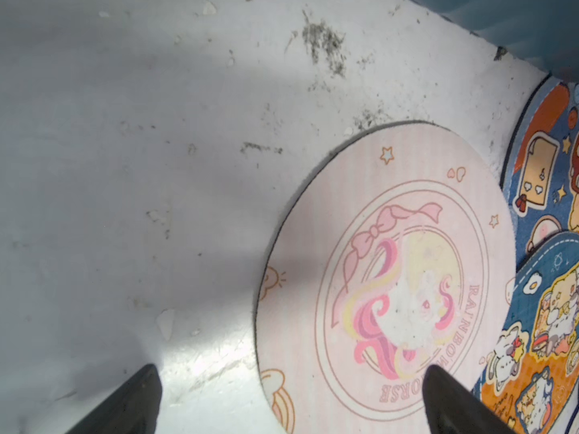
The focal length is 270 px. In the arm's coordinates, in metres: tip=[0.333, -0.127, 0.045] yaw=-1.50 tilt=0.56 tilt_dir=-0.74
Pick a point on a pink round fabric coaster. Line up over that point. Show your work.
Pink round fabric coaster: at (387, 282)
Where the gripper would land: (274, 346)
Offset right in the image ~ 0.062 m
Offset up in the image ~ 0.019 m
Image right, in the arm's axes = (cos(yaw), sin(yaw)) = (cos(-1.50), sin(-1.50)) = (0.071, -0.997)
Image up, in the arm's axes = (-sin(yaw), cos(yaw)) = (0.997, 0.071)
Move = offset right * image right + offset up * image up = 0.062 * (0.071, -0.997) + 0.019 * (0.997, 0.071) = (0.023, -0.060) m
Goal = tip + move = (0.333, -0.127) + (0.023, -0.060) = (0.356, -0.187) m
Distance to move = sqrt(0.023**2 + (-0.060)**2) = 0.064 m
Lined up to begin with (within 0.02 m)? 0.064 >= 0.02, so no
